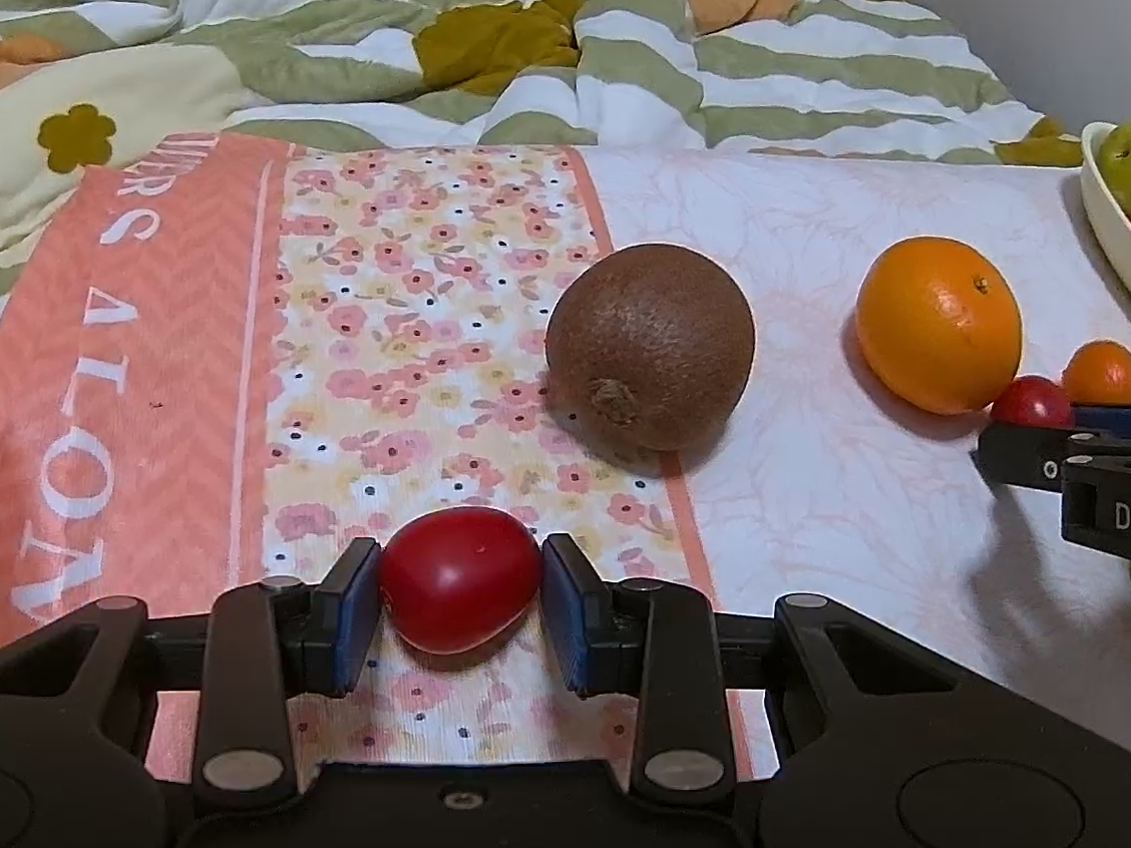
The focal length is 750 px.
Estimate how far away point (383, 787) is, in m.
0.062
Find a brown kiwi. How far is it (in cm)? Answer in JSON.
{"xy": [651, 341], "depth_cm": 17.5}
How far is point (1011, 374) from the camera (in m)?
0.189
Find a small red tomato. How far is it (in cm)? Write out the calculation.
Position in the image: (461, 571)
Opposite edges: (437, 511), (486, 641)
Apparent size = √((486 - 437)² + (641 - 511)²) = 139 px
Actual size ≈ 2.8 cm
Depth = focal length × actual size / apparent size = 750 × 2.8 / 139 = 15.1 cm
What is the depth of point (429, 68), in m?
0.614
